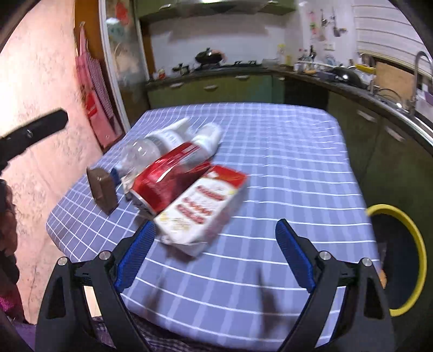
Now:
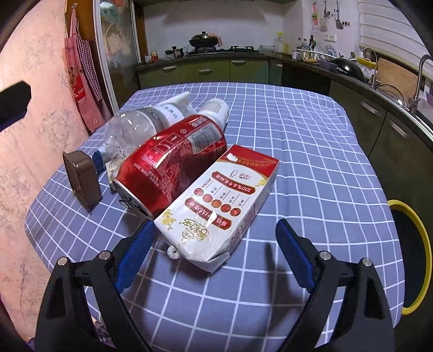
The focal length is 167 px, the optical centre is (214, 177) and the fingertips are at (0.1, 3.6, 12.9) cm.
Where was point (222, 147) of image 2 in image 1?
[207, 167]
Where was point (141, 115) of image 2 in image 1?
[149, 143]
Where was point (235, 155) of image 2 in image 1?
[214, 173]
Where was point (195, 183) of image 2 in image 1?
[184, 194]
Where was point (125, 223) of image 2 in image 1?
[136, 223]
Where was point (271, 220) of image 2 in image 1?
[244, 221]
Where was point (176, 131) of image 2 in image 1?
[173, 155]
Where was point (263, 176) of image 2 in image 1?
[234, 188]
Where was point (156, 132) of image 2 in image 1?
[159, 155]
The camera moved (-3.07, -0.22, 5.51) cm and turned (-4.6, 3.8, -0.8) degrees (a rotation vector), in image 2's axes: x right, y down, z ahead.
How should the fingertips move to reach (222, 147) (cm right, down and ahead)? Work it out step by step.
Same point in image 1: (207, 167)
Lens distortion: small
Corrected for the turn = (207, 167) rotated by (4.6, -3.8, 0.8) degrees = (196, 153)
Disparity in x = 196 − 222 = -26 px
Pixels from centre = 196 − 214 = -18 px
Depth = (focal length × move right − pixels from centre × move ahead) ÷ disparity = (167 × (-3.07) − (-18) × 5.51) ÷ (-26) = (-512.69 − (-99.18)) ÷ (-26) = -413.51 ÷ (-26) = 15.9 cm
Right of the camera = (x − centre x) × depth ÷ focal length = (222 − 214) × 15.9 ÷ 167 = 0.8 cm
Down from the camera = (y − centre y) × depth ÷ focal length = (147 − 177) × 15.9 ÷ 167 = -2.9 cm
From the fingertips = (right, down, depth) − fingertips = (0.8, -2.9, 15.9) − (0.1, 3.6, 12.9) = (0.7, -6.5, 3.0) cm
Would the fingertips close on that exact spot? no
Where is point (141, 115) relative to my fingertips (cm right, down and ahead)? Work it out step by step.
Same point in image 1: (149, 143)
Lens distortion: too large to triangulate
Estimated depth ≈ 15.1 cm
Right of the camera ≈ -7.5 cm
Down from the camera ≈ -6.3 cm
From the fingertips = (right, down, depth) − fingertips = (-7.5, -6.3, 15.1) − (0.1, 3.6, 12.9) = (-7.6, -9.9, 2.2) cm
Would the fingertips close on that exact spot? no
